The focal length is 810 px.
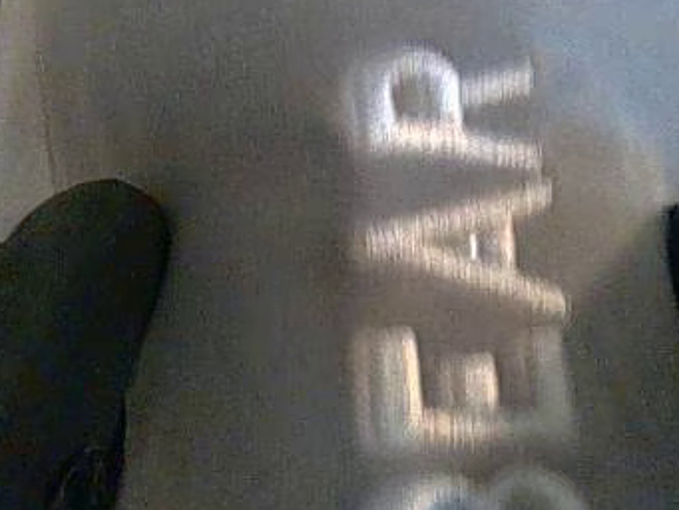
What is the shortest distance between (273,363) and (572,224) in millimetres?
39

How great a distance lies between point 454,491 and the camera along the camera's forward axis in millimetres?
83

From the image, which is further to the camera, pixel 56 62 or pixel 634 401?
pixel 56 62

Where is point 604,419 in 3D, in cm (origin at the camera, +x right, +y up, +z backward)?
(2.8, -1.7, -8.8)

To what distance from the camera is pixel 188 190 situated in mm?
104

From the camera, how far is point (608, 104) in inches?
4.20

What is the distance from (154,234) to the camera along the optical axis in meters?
0.100

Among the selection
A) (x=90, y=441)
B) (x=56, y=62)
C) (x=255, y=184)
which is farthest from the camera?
(x=56, y=62)

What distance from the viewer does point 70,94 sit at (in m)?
0.117

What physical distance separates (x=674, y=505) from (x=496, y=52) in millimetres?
56

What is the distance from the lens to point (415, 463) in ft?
0.274

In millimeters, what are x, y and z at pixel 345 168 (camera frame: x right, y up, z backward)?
(1, 10, -94)

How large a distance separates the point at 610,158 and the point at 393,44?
31 millimetres

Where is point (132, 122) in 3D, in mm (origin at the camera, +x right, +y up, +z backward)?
(-28, 18, -111)

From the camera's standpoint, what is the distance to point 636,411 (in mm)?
90

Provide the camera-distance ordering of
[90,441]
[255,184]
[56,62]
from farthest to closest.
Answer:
1. [56,62]
2. [255,184]
3. [90,441]

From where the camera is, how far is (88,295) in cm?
8.2

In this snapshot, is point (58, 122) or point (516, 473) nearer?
point (516, 473)

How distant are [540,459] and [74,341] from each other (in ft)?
0.155

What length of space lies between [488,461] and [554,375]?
0.012m

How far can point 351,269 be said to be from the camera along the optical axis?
9.0 cm
